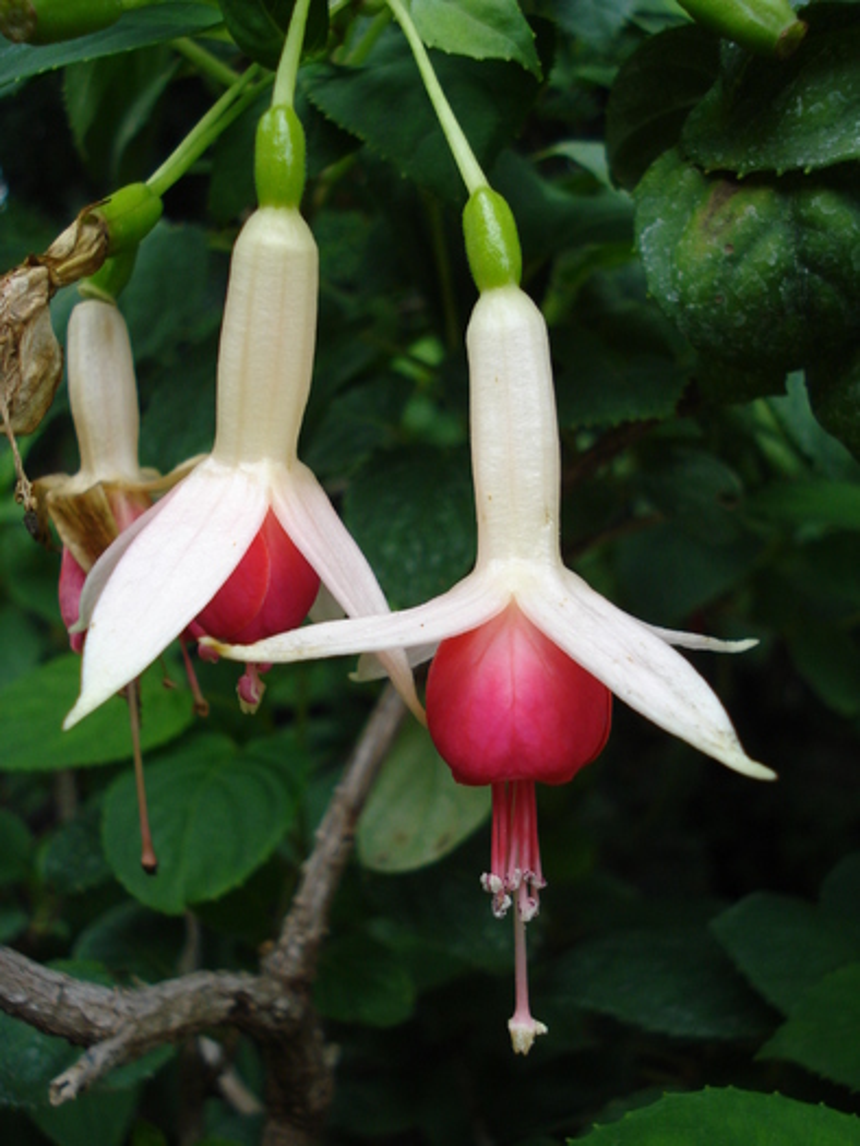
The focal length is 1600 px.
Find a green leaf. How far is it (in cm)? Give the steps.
Location: (415, 118)
Edges: (304, 90), (520, 121)
Size in pixels = √((520 − 304)² + (121 − 90)²) = 218 px
Physical size ≈ 2.4 cm
Depth = focal length × physical size / size in pixels = 1600 × 2.4 / 218 = 17.6 cm
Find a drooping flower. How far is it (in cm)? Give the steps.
Location: (522, 625)
Edges: (490, 193), (542, 1031)
Size in pixels = √((542 − 490)² + (1031 − 193)²) = 840 px
Physical size ≈ 7.5 cm
Depth = focal length × physical size / size in pixels = 1600 × 7.5 / 840 = 14.3 cm
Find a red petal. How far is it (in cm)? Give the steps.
Location: (514, 706)
Edges: (431, 669), (603, 745)
Size in pixels = √((603 − 431)² + (745 − 669)²) = 188 px
Physical size ≈ 1.7 cm
Depth = focal length × physical size / size in pixels = 1600 × 1.7 / 188 = 14.5 cm
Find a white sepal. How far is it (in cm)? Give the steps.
Location: (383, 627)
Edges: (223, 655), (509, 599)
Size in pixels = √((509 − 223)² + (655 − 599)²) = 291 px
Physical size ≈ 2.6 cm
Depth = focal length × physical size / size in pixels = 1600 × 2.6 / 291 = 14.3 cm
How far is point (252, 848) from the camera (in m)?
0.21
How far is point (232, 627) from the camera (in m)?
0.15
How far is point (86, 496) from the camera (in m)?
0.16
